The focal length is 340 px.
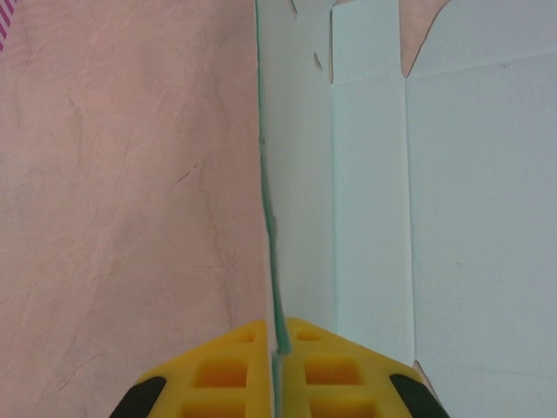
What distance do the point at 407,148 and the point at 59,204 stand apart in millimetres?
266

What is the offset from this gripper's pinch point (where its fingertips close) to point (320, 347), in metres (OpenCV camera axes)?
(0.009, -0.005, -0.019)

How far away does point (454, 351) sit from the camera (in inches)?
6.23

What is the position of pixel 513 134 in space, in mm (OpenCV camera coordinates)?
(109, -35, 155)

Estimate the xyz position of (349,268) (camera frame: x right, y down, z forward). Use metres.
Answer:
(0.040, 0.031, 0.180)

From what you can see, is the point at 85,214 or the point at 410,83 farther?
the point at 85,214

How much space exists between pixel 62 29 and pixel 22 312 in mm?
244

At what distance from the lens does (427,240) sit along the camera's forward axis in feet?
0.544

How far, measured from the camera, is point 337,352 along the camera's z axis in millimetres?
72

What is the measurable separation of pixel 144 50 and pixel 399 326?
0.250 meters

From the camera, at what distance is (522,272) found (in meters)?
0.149

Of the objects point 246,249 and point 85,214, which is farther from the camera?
point 85,214

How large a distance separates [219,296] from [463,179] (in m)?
0.149

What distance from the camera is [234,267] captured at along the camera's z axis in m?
0.208

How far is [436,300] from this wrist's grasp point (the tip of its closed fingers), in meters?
0.104

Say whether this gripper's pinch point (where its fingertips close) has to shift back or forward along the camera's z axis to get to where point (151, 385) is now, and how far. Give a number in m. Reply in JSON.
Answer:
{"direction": "back", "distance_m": 0.032}

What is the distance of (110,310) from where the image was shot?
0.809ft

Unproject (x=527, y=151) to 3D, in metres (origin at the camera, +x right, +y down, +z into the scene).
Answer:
(0.114, -0.026, 0.152)

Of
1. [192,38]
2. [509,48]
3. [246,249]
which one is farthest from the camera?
[192,38]

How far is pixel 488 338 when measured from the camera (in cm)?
15.3

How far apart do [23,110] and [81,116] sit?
0.078 m

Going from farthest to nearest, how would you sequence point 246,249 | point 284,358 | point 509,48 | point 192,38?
point 192,38, point 246,249, point 509,48, point 284,358

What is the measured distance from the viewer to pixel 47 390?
268 mm

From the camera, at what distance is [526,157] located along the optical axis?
5.98 inches

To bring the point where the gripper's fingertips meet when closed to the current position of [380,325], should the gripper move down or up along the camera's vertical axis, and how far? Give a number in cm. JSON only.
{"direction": "down", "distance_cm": 2.3}

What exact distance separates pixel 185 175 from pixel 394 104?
0.135 metres
